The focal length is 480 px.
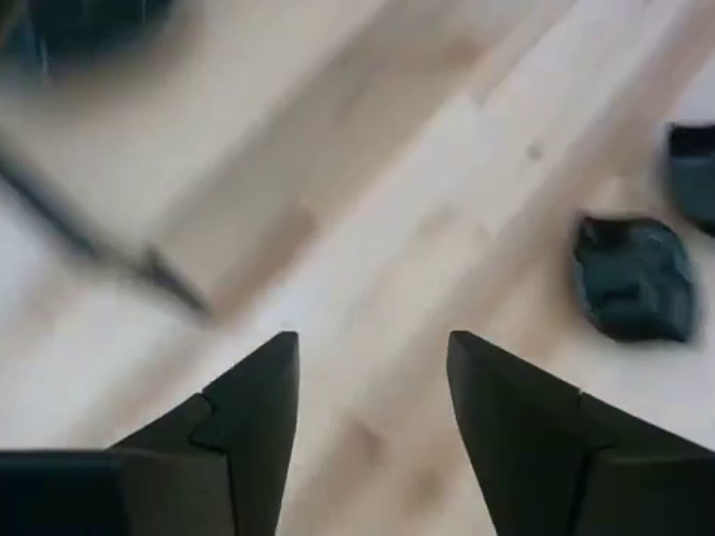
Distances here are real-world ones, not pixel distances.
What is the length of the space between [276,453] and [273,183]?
0.917 feet

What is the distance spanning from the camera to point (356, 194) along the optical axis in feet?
1.135

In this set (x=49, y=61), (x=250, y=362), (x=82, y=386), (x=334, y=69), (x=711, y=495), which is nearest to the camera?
(x=711, y=495)

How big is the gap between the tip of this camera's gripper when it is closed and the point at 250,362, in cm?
3.3

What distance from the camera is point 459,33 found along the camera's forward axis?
0.378 m

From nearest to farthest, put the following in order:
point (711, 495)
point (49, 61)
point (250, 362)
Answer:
point (711, 495), point (250, 362), point (49, 61)

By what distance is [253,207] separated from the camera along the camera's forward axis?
337 mm

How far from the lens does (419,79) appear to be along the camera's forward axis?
0.368 meters

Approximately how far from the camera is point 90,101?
0.187 m

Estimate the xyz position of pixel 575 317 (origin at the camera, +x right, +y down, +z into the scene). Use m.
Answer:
(0.151, 0.035, 0.342)

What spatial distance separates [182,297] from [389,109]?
0.661 ft

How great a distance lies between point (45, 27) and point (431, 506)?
12.94 inches

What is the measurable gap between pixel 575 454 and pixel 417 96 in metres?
0.340

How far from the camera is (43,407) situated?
0.299m

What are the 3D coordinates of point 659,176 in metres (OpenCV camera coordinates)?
(0.223, -0.068, 0.368)

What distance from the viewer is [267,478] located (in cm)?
7.7

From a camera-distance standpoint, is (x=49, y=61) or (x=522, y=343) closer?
(x=49, y=61)

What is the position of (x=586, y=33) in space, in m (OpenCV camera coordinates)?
(0.178, -0.183, 0.386)

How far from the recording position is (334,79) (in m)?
0.362

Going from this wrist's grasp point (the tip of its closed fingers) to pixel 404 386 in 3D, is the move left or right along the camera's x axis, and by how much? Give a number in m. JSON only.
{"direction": "right", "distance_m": 0.027}

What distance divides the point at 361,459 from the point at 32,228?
0.895ft

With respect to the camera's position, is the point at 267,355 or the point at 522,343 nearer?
the point at 267,355

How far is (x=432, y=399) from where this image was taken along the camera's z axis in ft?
1.059

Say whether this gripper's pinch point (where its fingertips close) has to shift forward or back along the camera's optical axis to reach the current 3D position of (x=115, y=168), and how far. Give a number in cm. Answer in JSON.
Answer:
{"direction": "forward", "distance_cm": 7.3}

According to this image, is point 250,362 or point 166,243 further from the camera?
point 166,243

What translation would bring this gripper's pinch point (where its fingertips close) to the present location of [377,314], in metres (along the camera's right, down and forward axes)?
(0.009, 0.012, 0.221)

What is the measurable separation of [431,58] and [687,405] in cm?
30.7
